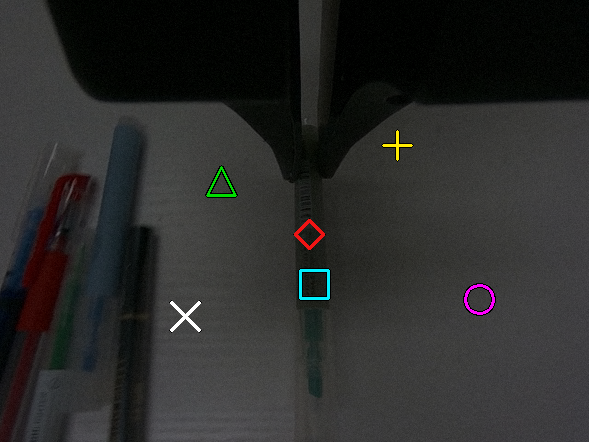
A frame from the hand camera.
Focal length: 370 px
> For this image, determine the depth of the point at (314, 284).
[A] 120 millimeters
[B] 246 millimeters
A
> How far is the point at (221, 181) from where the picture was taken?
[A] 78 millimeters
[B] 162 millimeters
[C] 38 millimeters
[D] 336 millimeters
B
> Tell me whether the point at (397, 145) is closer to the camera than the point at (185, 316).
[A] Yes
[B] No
B
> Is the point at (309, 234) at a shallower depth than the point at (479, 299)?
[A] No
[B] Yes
B
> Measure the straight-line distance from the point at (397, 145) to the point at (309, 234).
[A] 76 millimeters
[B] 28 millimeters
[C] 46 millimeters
A
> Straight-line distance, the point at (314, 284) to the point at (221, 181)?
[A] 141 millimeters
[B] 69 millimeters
B
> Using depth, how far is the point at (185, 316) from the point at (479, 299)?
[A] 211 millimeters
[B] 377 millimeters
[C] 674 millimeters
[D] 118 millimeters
D
